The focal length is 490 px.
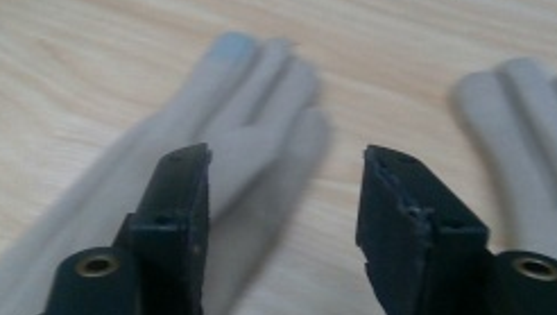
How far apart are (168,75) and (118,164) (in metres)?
0.058

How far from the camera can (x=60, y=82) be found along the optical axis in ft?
0.769

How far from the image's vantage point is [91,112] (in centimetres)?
22.5

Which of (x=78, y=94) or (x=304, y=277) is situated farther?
(x=78, y=94)

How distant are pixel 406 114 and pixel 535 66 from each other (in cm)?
6.6

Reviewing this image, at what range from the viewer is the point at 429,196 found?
8.3 centimetres

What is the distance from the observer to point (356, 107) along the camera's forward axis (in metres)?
0.238

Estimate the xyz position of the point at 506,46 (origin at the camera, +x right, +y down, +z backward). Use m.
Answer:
(0.120, -0.059, -0.273)

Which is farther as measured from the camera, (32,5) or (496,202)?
(32,5)

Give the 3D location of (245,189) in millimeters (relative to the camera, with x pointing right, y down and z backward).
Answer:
(-13, 12, -185)

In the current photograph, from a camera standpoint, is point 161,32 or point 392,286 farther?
point 161,32

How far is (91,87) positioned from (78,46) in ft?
0.104

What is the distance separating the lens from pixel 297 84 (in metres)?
0.225

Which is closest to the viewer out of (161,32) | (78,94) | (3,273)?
(3,273)

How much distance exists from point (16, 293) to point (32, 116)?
8.7 centimetres

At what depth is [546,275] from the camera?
7.2 centimetres

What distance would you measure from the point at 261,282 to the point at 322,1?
0.175 meters

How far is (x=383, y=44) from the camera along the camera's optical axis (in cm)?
26.8

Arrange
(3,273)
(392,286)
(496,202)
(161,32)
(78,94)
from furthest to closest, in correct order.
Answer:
1. (161,32)
2. (78,94)
3. (496,202)
4. (3,273)
5. (392,286)

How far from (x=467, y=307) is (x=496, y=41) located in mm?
231

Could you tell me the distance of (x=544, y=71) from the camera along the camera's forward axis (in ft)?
0.798

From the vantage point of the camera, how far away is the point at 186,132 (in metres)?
0.205

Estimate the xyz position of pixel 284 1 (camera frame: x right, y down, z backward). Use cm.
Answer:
(0.3, -9.0, -28.5)
